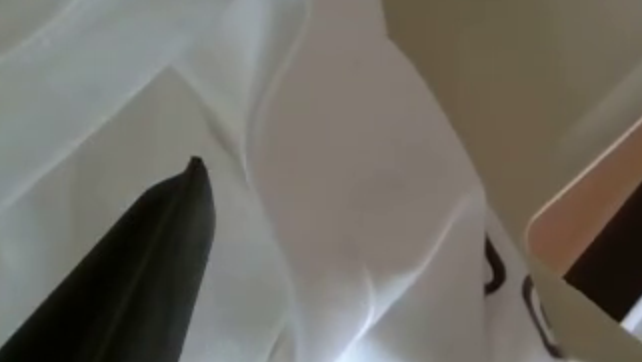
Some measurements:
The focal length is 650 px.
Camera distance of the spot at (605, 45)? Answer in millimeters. The spot at (605, 45) sits about 264 millimeters away.
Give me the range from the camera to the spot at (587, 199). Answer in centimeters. The spot at (587, 199) sits about 70.3 centimeters away.
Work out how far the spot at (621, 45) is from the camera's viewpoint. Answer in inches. About 10.2 inches from the camera.
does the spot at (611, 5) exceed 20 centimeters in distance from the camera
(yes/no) yes
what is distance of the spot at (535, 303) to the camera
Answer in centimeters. 17.6 centimeters from the camera.
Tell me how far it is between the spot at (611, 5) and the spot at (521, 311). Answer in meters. 0.162 meters or so.
